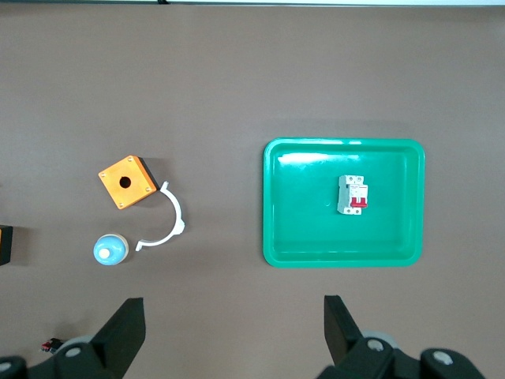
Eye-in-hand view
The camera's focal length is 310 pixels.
What's the green tray's width? Answer: 0.328 m
distance camera the green tray Answer: 0.648 m
